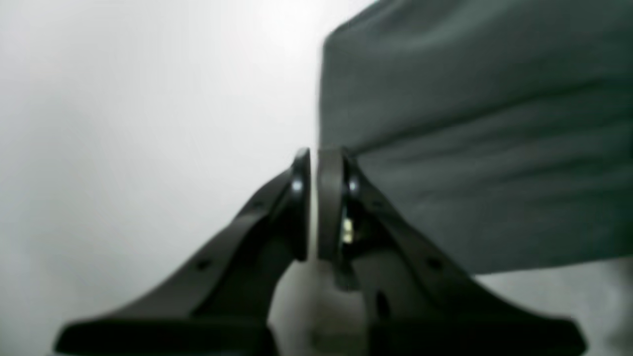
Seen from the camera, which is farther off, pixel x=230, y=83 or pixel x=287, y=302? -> pixel x=287, y=302
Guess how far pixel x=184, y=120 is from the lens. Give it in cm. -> 15.5 centimetres
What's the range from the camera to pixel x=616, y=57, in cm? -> 12.7 centimetres
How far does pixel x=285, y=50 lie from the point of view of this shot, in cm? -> 14.1 centimetres
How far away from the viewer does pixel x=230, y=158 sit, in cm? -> 15.8 centimetres
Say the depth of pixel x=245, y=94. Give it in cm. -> 14.9 centimetres
